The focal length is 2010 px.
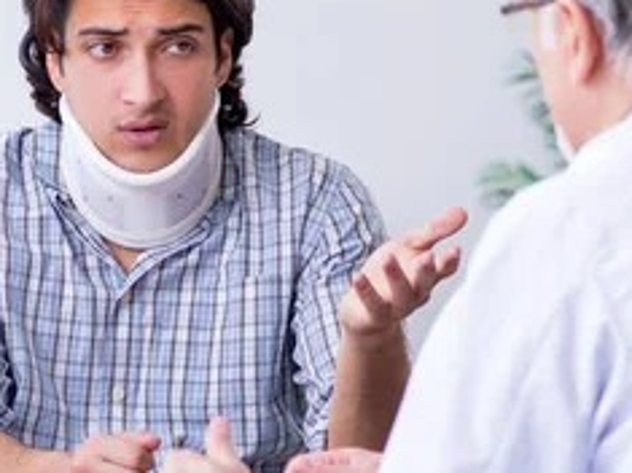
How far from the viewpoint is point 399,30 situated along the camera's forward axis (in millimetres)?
4570

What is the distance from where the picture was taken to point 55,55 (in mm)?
2861

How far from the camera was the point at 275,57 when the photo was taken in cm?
453

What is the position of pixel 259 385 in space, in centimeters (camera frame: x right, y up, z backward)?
(-8, -20, -272)

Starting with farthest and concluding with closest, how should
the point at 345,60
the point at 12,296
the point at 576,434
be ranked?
the point at 345,60 → the point at 12,296 → the point at 576,434

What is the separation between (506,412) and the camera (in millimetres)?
1302

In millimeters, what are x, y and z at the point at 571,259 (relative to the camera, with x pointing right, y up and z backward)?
(163, -15, -1308)

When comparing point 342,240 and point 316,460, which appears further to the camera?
point 342,240

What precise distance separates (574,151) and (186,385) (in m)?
1.30

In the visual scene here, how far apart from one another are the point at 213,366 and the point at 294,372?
12 centimetres

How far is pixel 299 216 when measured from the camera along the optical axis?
2.80 metres

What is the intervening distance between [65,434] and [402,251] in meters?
0.82

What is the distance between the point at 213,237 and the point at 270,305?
0.13 metres

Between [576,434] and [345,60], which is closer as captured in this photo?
[576,434]

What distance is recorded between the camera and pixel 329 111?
4550 millimetres

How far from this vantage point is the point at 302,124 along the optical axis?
4.55 metres

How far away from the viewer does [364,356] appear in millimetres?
2393

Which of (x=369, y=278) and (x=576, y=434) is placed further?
(x=369, y=278)

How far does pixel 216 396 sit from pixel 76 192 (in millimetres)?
345

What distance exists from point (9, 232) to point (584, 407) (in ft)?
5.16

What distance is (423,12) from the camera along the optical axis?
458 cm

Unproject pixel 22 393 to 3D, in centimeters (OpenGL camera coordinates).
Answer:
(-40, -21, -270)

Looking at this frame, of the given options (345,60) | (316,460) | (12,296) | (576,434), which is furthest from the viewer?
(345,60)
